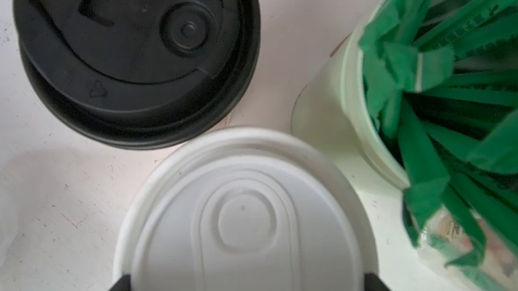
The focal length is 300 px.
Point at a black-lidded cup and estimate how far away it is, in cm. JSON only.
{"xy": [137, 6], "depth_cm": 9.9}
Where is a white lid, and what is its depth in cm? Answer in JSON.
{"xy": [246, 265], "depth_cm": 8.8}
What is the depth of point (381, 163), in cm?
13.0
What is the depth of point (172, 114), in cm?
10.1
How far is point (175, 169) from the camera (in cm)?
9.2
